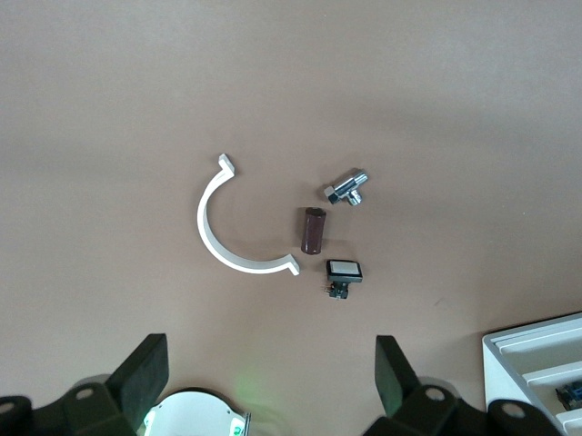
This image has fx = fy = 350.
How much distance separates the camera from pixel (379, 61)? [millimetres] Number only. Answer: 418
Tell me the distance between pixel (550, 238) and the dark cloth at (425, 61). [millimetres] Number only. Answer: not found
